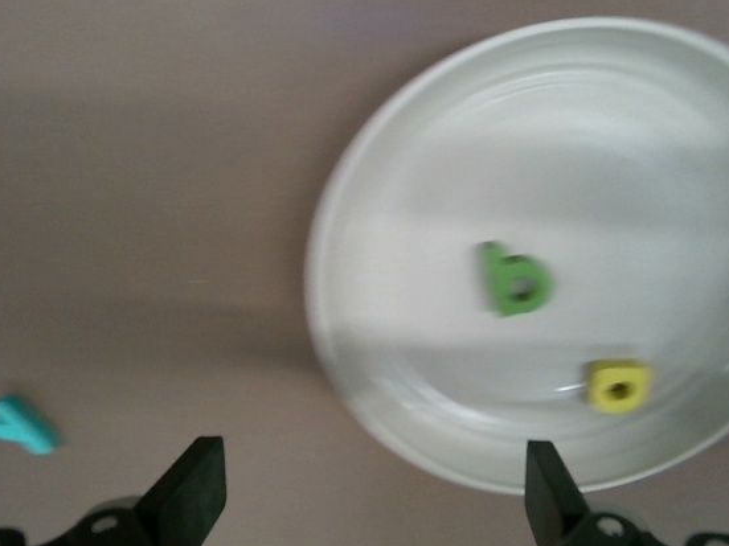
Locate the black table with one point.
can't see any black table
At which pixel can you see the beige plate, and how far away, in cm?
(728, 118), 18.7 centimetres
